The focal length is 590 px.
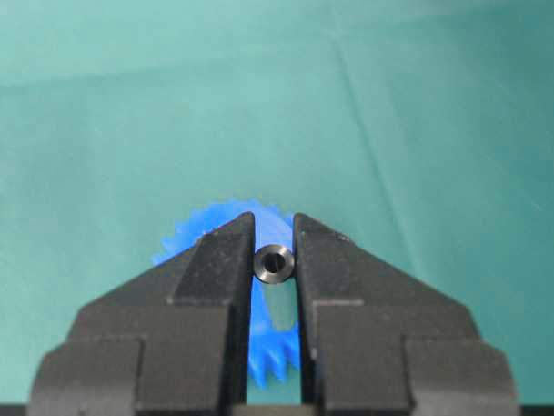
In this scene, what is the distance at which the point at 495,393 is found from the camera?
0.077m

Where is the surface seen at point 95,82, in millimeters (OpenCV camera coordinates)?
(-111, -77, 361)

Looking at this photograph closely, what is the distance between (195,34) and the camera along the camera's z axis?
38.0 centimetres

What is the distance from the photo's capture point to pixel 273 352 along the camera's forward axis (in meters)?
0.242

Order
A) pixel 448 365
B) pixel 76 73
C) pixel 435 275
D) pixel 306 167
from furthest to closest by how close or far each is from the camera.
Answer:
pixel 76 73
pixel 306 167
pixel 435 275
pixel 448 365

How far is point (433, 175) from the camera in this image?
0.322 meters

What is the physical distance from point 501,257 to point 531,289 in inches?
0.81

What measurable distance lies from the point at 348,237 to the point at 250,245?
17.4cm

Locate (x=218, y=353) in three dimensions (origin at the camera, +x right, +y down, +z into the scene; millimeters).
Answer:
(-9, 21, 86)

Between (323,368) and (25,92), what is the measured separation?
330 mm

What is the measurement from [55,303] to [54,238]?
36 millimetres

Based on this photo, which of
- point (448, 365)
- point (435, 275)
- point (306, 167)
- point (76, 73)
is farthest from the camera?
point (76, 73)

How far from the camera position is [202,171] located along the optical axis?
32.6cm

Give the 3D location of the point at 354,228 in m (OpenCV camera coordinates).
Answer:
(0.040, 0.011, 0.306)

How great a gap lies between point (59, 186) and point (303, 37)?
175 mm

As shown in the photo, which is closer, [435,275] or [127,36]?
[435,275]

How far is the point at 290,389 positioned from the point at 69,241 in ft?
0.447

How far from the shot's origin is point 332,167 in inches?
12.85

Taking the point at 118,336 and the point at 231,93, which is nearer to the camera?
the point at 118,336

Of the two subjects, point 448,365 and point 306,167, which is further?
point 306,167

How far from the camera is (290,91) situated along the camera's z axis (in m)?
0.355

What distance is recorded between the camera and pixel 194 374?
8.0 centimetres

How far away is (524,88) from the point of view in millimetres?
352
